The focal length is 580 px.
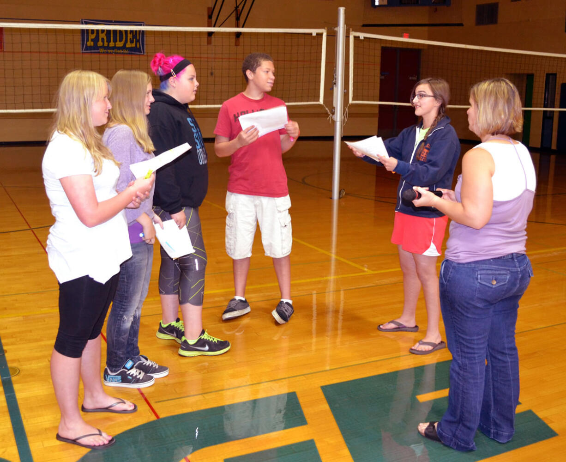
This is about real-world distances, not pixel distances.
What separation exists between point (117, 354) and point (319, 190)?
21.9ft

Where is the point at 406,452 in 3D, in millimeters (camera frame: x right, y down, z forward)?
(526, 938, 2453)

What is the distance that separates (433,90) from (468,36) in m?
15.3

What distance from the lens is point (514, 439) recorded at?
256cm

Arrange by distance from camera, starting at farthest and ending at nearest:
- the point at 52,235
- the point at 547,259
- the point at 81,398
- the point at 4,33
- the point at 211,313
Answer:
1. the point at 4,33
2. the point at 547,259
3. the point at 211,313
4. the point at 81,398
5. the point at 52,235

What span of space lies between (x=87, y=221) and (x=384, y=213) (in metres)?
5.84

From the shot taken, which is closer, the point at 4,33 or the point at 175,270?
the point at 175,270

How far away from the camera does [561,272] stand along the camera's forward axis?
5082mm

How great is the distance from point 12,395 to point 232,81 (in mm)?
13601

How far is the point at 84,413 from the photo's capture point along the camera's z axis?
271cm

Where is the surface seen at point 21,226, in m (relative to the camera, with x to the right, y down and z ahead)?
(-2.92, -0.05, 6.44)

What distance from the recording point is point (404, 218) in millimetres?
3473

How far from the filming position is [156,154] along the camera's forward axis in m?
2.99

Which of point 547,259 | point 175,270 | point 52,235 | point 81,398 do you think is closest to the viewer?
point 52,235

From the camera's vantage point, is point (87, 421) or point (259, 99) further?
point (259, 99)

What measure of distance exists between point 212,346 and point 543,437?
177 cm

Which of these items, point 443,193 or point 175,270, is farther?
point 175,270

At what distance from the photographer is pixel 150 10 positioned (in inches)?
574

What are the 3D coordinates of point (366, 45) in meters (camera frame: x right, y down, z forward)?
(2.45, -5.44, 17.02)

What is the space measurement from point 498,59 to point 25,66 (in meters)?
12.2

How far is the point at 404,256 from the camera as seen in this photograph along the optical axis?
3.57 metres

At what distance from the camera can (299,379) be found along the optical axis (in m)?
3.11

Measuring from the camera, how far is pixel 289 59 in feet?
52.4
